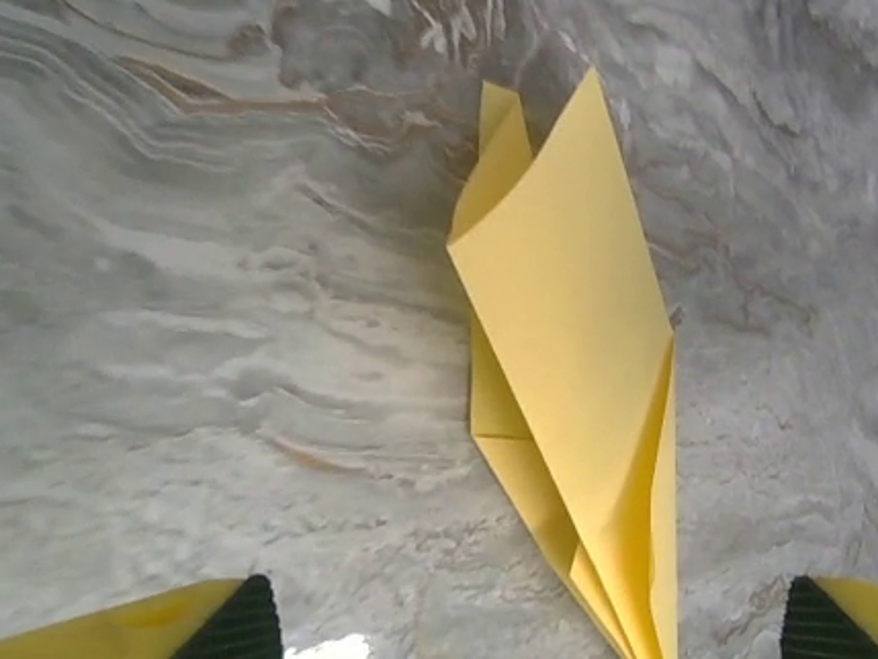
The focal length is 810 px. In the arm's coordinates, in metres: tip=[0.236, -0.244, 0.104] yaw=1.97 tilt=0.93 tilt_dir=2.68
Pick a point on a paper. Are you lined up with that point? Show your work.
Paper: at (572, 338)
Where the gripper would land if lowered vertically: (196, 533)
Error right in the picture ≈ 0.080 m
Error up in the picture ≈ 0.041 m
Picture right, in the arm's axes = (cos(yaw), sin(yaw)) = (cos(1.97), sin(1.97)) = (-0.389, 0.921)
Picture up, in the arm's axes = (-sin(yaw), cos(yaw)) = (-0.921, -0.389)
Move = error right × picture right + error up × picture up = 0.080 × (-0.389, 0.921) + 0.041 × (-0.921, -0.389) = (-0.069, 0.058) m
New position = tip + move = (0.236, -0.244) + (-0.069, 0.058) = (0.167, -0.186) m
Distance to move = √((-0.069)² + 0.058²) = 0.090 m
Lined up (within 0.02 m)? 0.090 ≥ 0.02, so no
